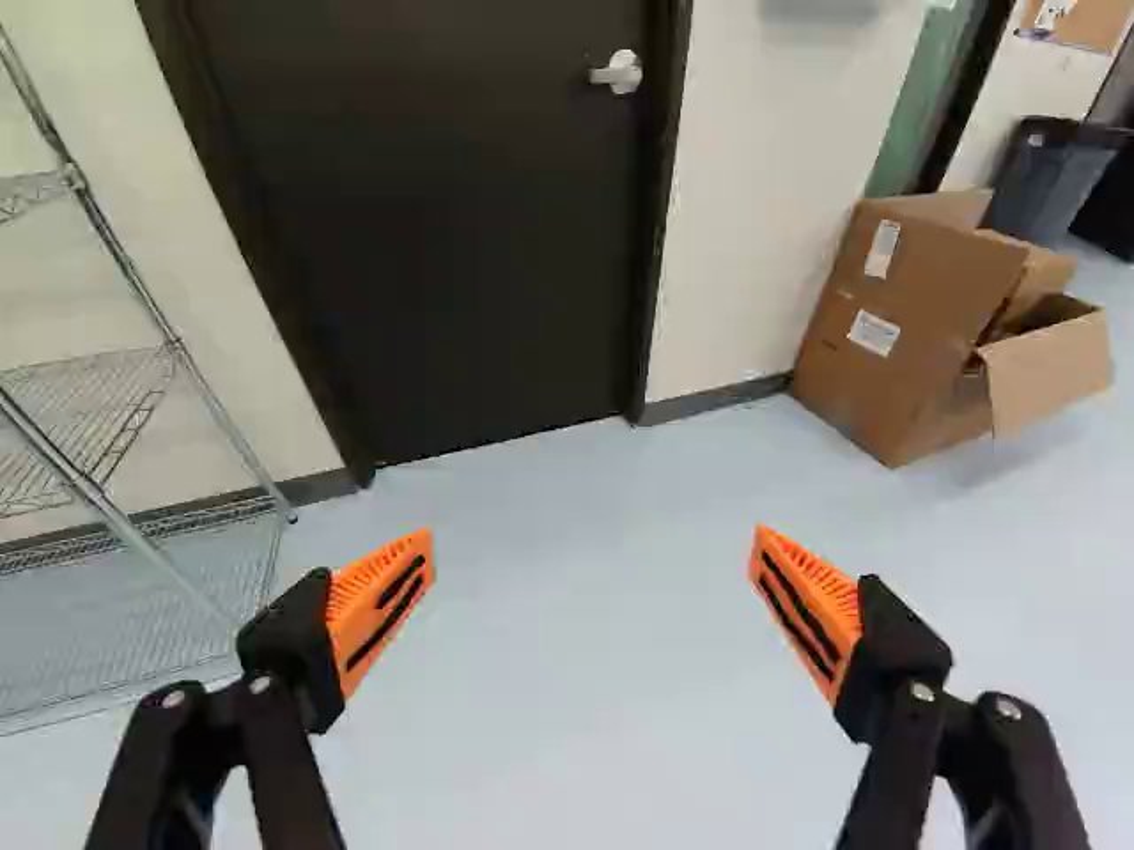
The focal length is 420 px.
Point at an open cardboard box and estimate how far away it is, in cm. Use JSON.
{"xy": [904, 339], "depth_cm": 120.0}
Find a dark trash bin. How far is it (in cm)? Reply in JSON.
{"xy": [1046, 177], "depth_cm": 228.7}
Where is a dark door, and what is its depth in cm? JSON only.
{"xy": [445, 213], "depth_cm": 102.1}
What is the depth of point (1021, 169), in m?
2.374
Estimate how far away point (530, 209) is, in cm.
107.3
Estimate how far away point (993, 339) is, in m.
1.167
